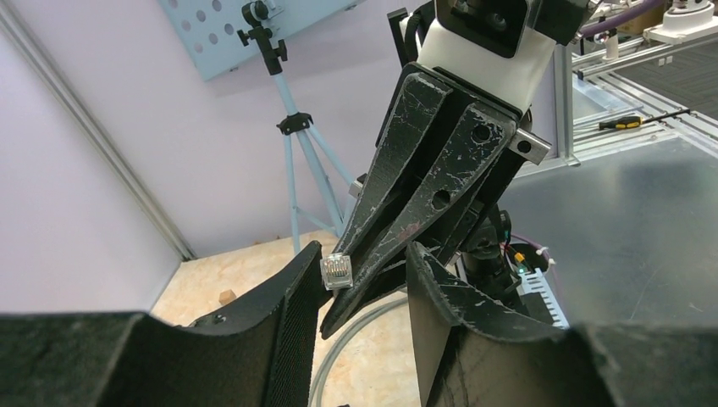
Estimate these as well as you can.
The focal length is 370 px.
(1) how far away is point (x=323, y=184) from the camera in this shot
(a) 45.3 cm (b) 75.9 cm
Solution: b
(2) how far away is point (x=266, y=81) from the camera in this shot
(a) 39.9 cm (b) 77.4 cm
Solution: b
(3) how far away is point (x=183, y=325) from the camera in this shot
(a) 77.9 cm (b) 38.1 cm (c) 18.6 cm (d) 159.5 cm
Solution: a
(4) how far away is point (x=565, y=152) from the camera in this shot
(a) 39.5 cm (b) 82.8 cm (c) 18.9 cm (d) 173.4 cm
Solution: b
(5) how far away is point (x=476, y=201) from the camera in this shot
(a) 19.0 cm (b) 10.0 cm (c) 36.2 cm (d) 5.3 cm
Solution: a
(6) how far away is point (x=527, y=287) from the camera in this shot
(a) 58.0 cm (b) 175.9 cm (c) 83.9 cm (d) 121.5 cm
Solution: a
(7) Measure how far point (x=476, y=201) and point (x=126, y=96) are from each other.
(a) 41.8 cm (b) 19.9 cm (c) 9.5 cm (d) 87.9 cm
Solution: d
